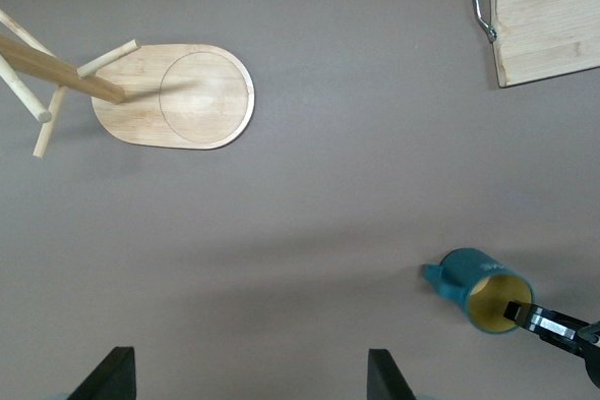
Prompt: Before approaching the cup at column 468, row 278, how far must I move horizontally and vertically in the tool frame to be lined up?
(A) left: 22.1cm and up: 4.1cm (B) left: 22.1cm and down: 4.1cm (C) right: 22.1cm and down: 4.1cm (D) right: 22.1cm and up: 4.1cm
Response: C

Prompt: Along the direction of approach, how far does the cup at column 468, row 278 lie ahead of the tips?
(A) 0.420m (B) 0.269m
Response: B

